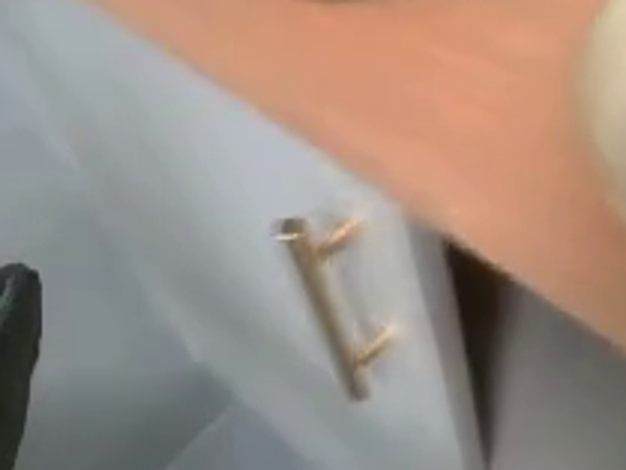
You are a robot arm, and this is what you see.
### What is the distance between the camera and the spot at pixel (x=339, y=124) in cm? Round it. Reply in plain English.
It's roughly 35 centimeters from the lens.

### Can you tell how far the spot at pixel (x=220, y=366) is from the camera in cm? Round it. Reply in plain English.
104 centimeters.

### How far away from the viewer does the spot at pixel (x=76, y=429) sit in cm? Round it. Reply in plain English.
Around 100 centimeters.

